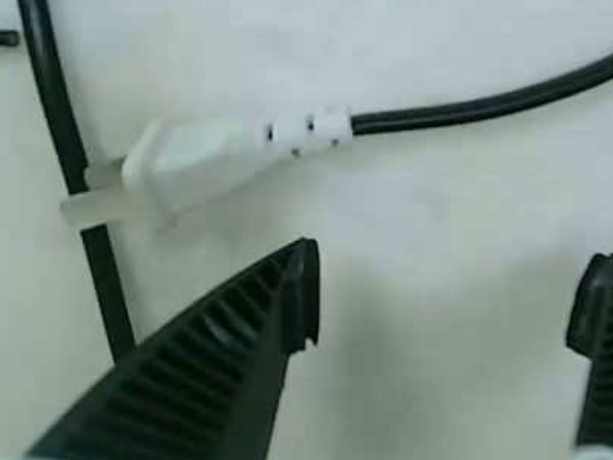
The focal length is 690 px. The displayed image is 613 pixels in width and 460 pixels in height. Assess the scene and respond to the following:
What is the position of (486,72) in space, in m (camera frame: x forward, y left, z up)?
(0.130, -0.035, 0.030)

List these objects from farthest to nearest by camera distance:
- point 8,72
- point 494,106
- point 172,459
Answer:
point 8,72 → point 494,106 → point 172,459

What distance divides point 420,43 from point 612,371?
7.0 centimetres

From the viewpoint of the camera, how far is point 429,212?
0.470ft

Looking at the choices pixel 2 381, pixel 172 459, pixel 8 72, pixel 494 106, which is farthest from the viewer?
pixel 2 381

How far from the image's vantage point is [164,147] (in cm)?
14.8

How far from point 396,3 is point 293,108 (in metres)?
0.030

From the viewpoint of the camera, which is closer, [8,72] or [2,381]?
[8,72]

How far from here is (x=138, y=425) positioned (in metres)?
0.090

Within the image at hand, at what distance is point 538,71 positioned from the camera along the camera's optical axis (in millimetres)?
127

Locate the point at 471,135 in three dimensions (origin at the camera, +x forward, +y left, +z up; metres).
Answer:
(0.135, -0.033, 0.019)

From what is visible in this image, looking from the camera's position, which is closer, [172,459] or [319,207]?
[172,459]

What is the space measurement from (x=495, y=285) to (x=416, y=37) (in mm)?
55

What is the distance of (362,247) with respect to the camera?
15.0 centimetres

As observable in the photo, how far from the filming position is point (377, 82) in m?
0.137

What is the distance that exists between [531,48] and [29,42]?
0.342 ft

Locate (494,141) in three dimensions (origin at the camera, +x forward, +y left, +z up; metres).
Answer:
(0.134, -0.037, 0.017)

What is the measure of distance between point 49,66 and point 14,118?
1.8 centimetres

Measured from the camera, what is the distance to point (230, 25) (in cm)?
14.1

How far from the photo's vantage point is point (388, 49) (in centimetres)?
13.4

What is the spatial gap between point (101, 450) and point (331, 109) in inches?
3.12

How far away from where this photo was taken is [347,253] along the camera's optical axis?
0.151 meters

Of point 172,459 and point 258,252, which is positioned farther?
point 258,252
